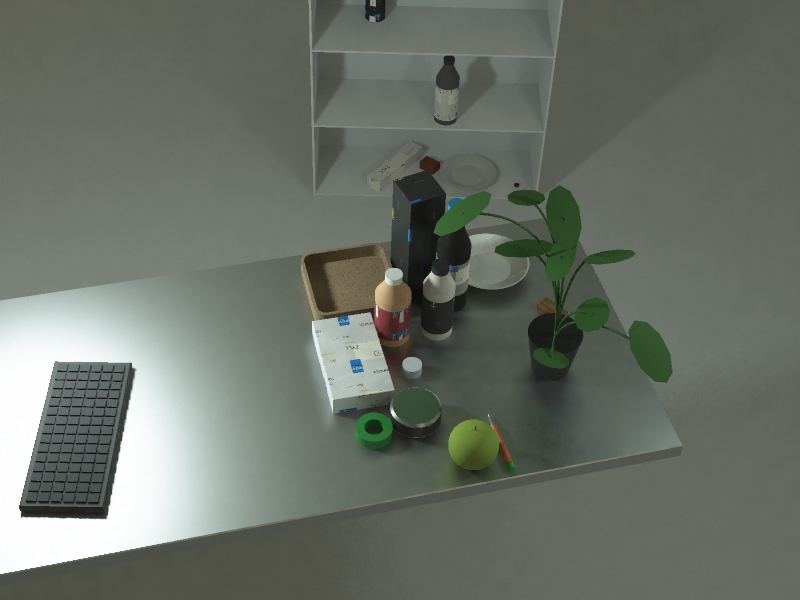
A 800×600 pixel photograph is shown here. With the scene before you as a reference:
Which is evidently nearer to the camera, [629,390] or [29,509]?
[29,509]

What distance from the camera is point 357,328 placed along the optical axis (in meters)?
2.290

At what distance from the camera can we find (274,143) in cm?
392.7

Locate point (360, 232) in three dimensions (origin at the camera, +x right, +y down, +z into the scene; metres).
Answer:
(-0.109, -0.186, 3.666)

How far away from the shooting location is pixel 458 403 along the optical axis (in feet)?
7.301

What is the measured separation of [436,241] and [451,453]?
16.67 inches

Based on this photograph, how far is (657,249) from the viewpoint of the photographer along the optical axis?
365.2cm

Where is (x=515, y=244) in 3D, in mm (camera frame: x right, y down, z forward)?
(186, -90, 2144)

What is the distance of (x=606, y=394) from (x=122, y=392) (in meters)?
0.811

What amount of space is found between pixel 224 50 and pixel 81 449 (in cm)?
237.2

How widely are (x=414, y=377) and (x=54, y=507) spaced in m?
0.625

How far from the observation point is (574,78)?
13.764ft

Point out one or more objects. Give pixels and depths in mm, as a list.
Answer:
- can [415,412]: 2164 mm

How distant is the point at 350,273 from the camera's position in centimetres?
243.1

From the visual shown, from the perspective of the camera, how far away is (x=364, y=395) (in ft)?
7.173

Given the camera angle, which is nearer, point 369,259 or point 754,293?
point 369,259

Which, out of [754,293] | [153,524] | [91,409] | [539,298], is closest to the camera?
[153,524]

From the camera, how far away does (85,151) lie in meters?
3.877
